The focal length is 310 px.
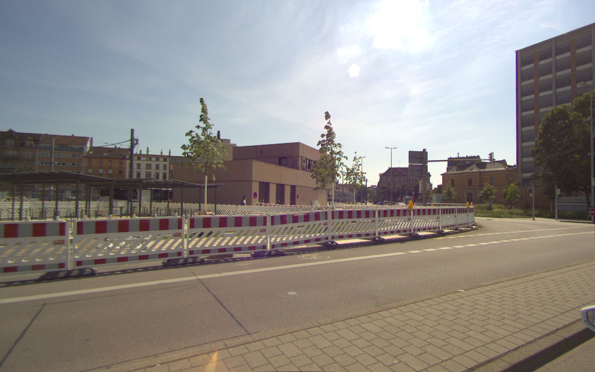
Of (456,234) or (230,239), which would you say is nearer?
(230,239)

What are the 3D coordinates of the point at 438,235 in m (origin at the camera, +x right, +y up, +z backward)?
(5.52, -1.81, -12.18)

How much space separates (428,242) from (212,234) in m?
8.25

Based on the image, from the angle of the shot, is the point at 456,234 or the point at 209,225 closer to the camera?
the point at 209,225

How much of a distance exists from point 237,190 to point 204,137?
12.4 m

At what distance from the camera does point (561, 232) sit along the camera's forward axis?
43.4ft

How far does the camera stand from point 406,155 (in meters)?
28.5

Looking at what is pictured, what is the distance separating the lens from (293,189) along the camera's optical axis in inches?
1298

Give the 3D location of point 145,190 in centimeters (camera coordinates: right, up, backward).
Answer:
(-1314, -22, -2601)

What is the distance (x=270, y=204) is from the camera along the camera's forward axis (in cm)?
2245

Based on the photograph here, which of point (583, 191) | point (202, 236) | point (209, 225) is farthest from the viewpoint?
point (583, 191)

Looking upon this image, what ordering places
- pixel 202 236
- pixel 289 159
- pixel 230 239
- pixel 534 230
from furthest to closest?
pixel 289 159, pixel 534 230, pixel 202 236, pixel 230 239

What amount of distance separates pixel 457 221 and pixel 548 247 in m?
6.41

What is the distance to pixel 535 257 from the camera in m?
7.39

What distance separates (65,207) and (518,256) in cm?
2616

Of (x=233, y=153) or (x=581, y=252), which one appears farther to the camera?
(x=233, y=153)

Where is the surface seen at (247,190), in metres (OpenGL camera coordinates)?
(-4.37, -0.18, -25.45)

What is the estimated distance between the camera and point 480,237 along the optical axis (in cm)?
1156

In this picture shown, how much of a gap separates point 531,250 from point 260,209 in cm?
1660

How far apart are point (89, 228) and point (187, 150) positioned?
7659 millimetres

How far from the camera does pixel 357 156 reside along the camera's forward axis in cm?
2913

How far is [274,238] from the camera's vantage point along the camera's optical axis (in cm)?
1078

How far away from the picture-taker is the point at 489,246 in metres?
9.20
